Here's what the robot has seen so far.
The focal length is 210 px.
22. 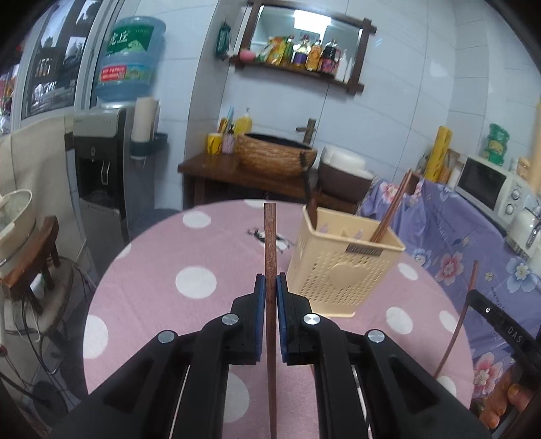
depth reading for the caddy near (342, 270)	25.0 centimeters
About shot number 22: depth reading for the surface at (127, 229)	76.6 centimeters
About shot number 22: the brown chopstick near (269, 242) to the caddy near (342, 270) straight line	16.2 centimeters
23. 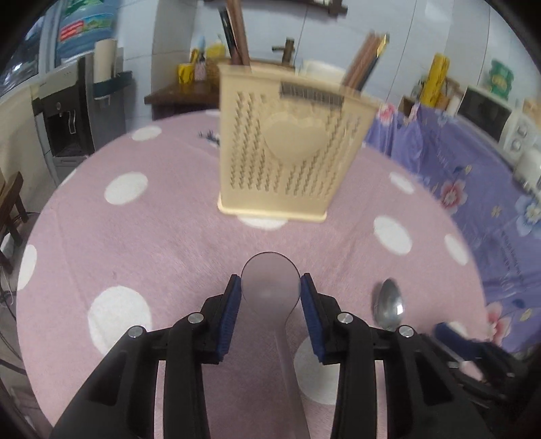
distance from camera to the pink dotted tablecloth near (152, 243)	18.6 centimeters
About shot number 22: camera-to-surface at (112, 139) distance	53.3 centimeters
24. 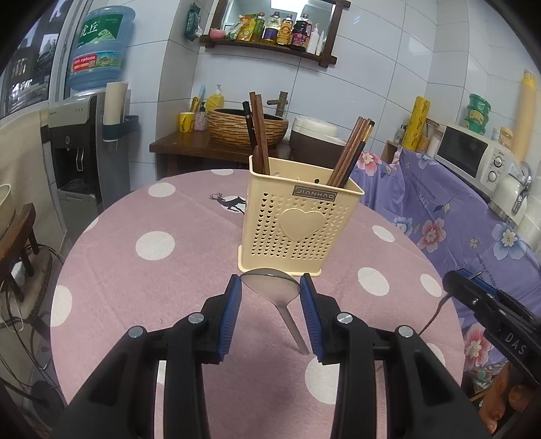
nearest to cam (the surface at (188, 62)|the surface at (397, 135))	The surface at (188, 62)
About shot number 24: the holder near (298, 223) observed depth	25.3 centimeters
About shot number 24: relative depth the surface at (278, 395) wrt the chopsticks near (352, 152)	-10.9 centimeters
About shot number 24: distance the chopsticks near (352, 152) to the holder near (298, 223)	13.6 centimeters
